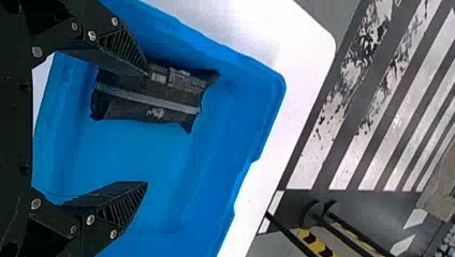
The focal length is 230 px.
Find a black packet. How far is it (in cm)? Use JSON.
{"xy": [158, 97], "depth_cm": 24.8}
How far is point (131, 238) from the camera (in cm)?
33.7
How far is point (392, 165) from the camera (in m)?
3.24
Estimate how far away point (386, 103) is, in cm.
243.1
